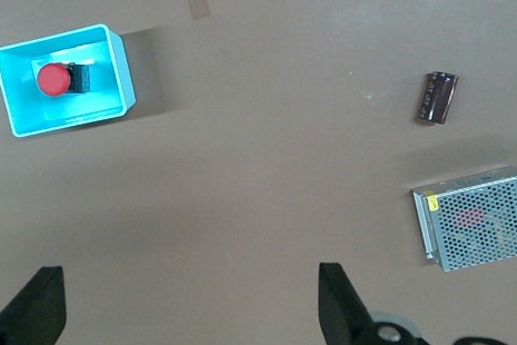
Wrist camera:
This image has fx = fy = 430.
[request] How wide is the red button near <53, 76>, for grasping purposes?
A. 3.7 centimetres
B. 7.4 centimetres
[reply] A
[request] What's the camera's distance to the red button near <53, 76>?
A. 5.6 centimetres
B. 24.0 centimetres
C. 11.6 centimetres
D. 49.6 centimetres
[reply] D
